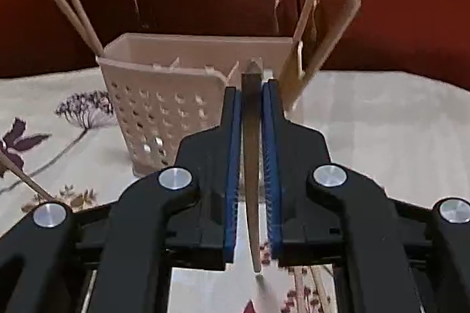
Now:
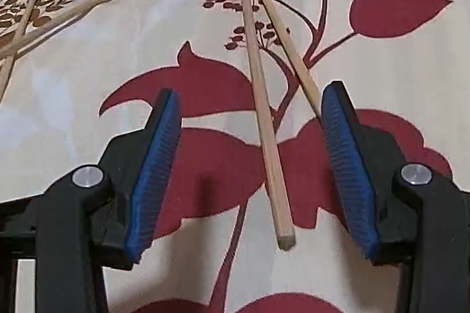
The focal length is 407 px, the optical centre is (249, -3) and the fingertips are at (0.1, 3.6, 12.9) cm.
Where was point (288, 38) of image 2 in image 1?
[328, 308]
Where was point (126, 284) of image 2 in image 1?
out of view
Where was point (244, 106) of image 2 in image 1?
out of view
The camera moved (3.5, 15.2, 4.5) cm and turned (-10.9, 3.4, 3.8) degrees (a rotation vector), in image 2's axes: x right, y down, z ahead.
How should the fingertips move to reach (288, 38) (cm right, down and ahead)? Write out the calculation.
Same point in image 1: (328, 308)
Lens distortion: too large to triangulate
Depth by eye ≈ 22.3 cm
Right of the camera = (x − centre x) × depth ÷ focal length = (288 − 249) × 22.3 ÷ 407 = 2.1 cm
Down from the camera = (y − centre y) × depth ÷ focal length = (38 − (-3)) × 22.3 ÷ 407 = 2.2 cm
Offset = (right, down, depth) − fingertips = (2.1, 2.2, 22.3) − (0.1, 3.6, 12.9) = (2.0, -1.4, 9.4) cm
Would the fingertips close on that exact spot? no
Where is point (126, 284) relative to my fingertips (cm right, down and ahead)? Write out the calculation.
Same point in image 1: out of view, so can't triangulate
Depth by eye ≈ 11.0 cm
Right of the camera ≈ -4.3 cm
Down from the camera ≈ 10.0 cm
Offset = (right, down, depth) − fingertips = (-4.3, 10.0, 11.0) − (0.1, 3.6, 12.9) = (-4.4, 6.4, -1.9) cm
Would the fingertips close on that exact spot? no
